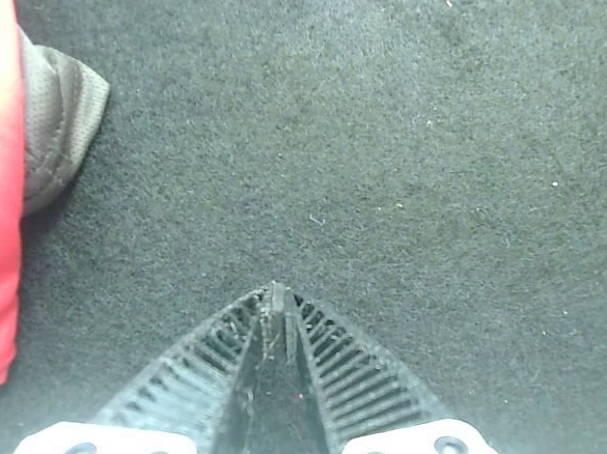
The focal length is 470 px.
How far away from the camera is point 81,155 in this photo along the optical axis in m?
0.15

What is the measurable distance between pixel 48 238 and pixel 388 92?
0.12 m

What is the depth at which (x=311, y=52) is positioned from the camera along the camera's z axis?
15.2cm

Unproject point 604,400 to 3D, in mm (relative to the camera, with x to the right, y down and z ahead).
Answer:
(90, 52, 143)

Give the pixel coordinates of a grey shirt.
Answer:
(58,116)

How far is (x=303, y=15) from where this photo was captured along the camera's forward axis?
0.15 m

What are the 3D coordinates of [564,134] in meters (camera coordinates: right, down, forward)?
(0.079, -0.028, 0.144)

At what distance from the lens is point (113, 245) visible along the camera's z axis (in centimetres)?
14.9

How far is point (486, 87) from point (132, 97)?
0.11m

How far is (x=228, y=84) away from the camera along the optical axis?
154 mm

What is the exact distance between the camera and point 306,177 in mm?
152

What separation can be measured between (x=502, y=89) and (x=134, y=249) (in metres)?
0.12

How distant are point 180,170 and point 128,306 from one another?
0.05 meters

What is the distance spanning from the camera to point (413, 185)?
0.15 m

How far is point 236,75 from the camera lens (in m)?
0.15
